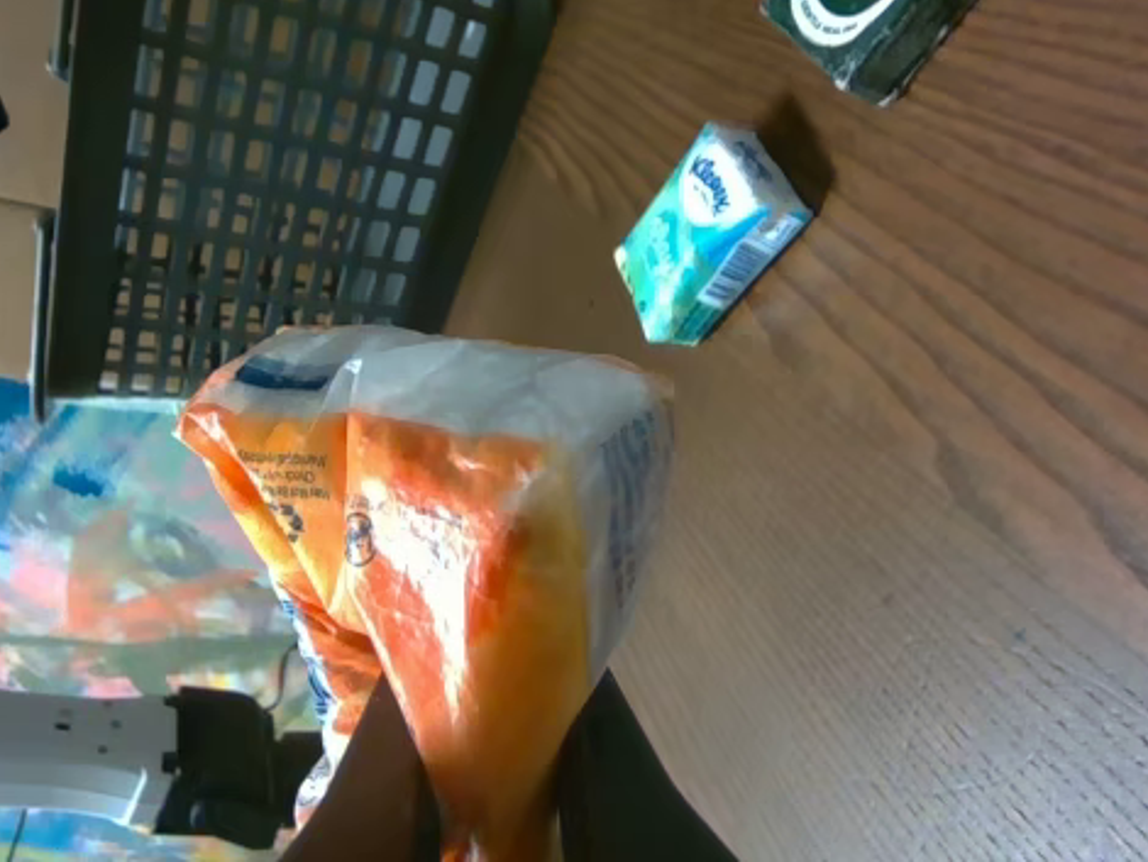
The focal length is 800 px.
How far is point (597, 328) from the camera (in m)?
0.411
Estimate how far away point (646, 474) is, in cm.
8.3
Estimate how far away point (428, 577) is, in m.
0.072
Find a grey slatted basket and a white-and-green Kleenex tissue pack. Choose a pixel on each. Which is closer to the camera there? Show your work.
Grey slatted basket: pixel (296, 108), depth ≈ 48.3 cm
White-and-green Kleenex tissue pack: pixel (726, 216), depth ≈ 28.6 cm
Comparison: 28.6 < 48.3
Answer: white-and-green Kleenex tissue pack
